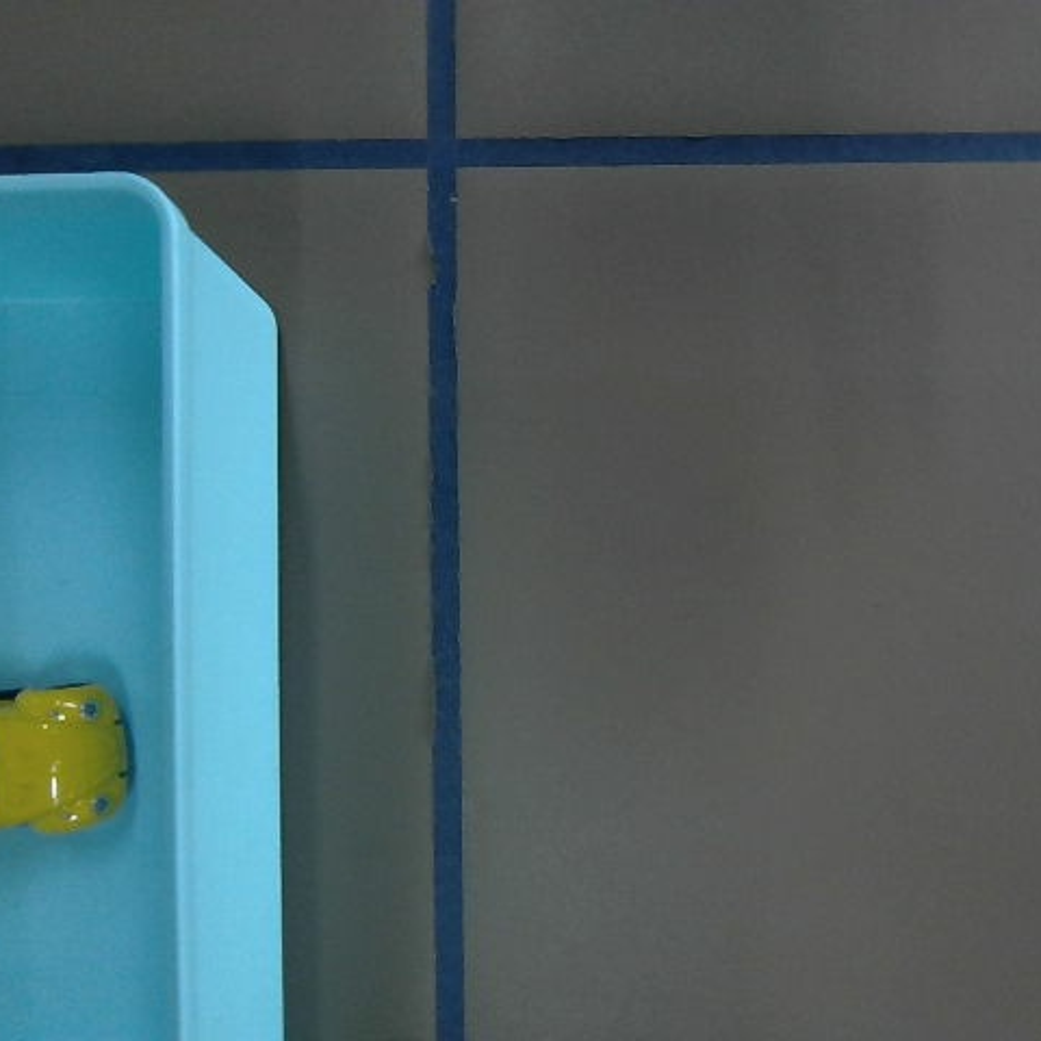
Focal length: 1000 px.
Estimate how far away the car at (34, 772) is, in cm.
32.2
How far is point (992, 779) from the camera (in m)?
0.357
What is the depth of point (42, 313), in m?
0.349
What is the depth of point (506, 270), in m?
0.354
